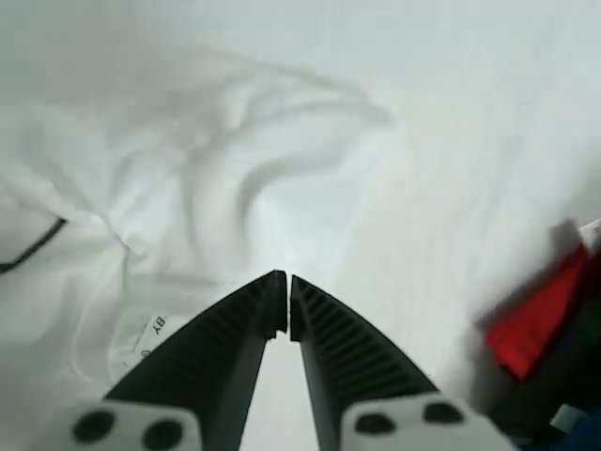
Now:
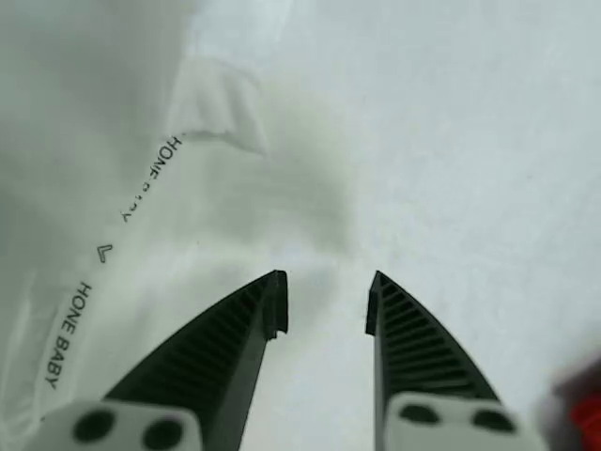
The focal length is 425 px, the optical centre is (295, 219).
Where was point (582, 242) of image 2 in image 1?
[477, 210]
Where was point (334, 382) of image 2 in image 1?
hidden
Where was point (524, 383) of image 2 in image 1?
[451, 315]
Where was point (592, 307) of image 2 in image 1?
[490, 256]
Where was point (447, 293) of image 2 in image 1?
[391, 248]
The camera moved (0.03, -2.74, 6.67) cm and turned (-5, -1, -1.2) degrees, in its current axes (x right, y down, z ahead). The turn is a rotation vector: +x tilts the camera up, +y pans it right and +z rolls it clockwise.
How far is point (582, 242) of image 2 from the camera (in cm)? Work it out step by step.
Match in image 1: (477, 210)
Lens distortion: small
Without the rotation = (477, 210) rotated by (5, 1, 1.2) degrees = (487, 176)
Shift in x = 487 - 582 = -95 px
Pixels from centre = 487 - 295 = 192 px
Depth = (focal length * move right - pixels from centre * move ahead) / shift = (425 * 0.03 - 192 * 6.67) / (-95) = (12.75 - 1280.64) / (-95) = -1267.89 / (-95) = 13.3 cm
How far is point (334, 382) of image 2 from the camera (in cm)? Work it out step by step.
Match in image 1: hidden, so can't triangulate
Depth ~ 15.6 cm
